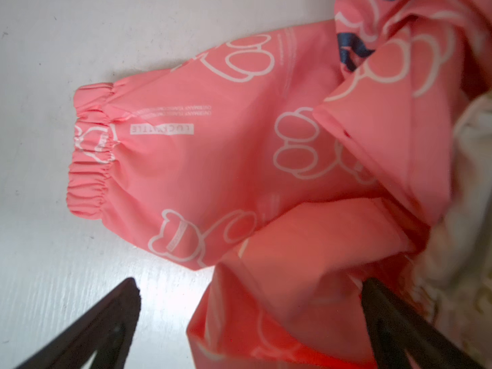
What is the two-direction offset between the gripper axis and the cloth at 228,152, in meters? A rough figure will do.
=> You'd move 0.01 meters left and 0.03 meters up.
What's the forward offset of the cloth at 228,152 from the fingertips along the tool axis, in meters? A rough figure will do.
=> About 0.06 meters, forward only.
